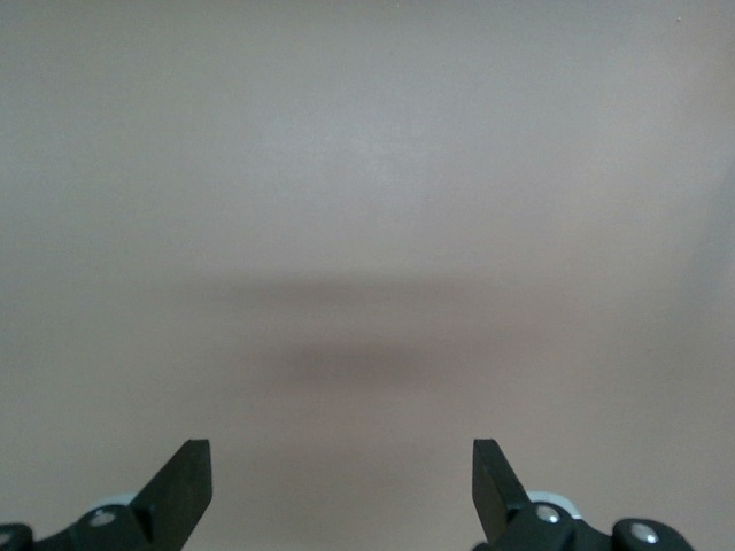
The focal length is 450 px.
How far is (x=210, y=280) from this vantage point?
0.50 meters

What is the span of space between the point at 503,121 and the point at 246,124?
0.28 m

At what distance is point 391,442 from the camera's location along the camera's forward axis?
0.54 m

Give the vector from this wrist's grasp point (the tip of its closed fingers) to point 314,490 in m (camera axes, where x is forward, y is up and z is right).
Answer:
(0.379, -0.196, -0.060)

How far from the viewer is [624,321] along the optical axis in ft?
1.69

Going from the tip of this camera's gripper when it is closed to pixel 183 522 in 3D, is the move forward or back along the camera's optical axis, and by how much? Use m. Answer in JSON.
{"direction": "back", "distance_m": 0.037}

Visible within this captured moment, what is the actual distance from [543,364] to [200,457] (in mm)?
461

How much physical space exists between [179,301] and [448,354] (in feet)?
1.03

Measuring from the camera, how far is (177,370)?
0.52 meters

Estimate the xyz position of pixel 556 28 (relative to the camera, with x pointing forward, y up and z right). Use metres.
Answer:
(0.464, 0.266, 0.195)

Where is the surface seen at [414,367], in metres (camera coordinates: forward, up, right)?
(0.520, -0.102, 0.050)

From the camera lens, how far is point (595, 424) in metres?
0.53

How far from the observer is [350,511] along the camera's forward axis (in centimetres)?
54.9

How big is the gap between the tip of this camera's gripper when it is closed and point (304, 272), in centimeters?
35.0

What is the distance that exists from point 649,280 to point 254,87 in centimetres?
48.9

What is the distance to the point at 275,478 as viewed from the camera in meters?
0.54

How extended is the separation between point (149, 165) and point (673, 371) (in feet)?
2.11

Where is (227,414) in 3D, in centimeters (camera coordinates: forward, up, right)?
(52.6, -16.0, -17.0)

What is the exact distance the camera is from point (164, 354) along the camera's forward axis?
512 mm

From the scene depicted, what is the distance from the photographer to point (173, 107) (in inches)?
18.32

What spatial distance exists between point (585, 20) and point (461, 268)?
0.951 ft

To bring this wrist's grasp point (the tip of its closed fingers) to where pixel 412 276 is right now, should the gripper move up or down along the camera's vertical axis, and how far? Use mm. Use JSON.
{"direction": "up", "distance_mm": 67}
